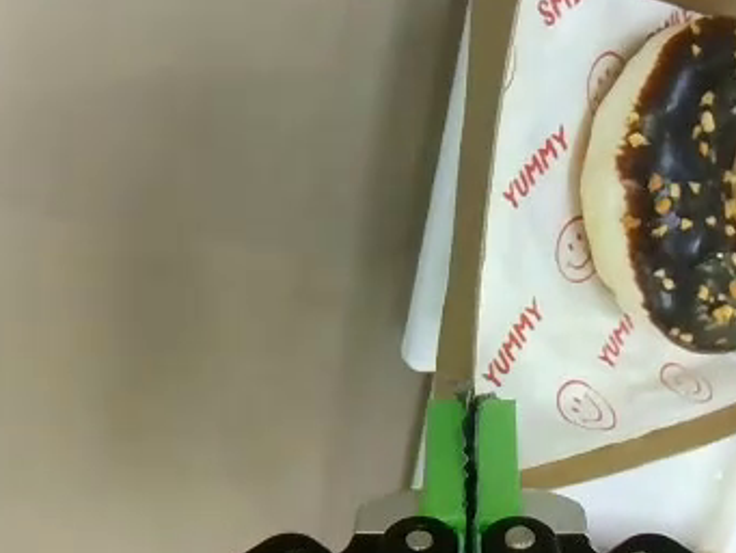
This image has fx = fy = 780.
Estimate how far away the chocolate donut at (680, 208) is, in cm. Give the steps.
Actual size ≈ 8.2 cm
Edge pixels: (701, 351), (716, 18)
Size in the image = √((716 - 701)² + (351 - 18)²) = 333 px
Depth = focal length · actual size / size in the image = 780 · 8.2 / 333 = 19.2 cm
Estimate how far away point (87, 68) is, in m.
0.212
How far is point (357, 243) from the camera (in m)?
0.250
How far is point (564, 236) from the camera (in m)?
0.189
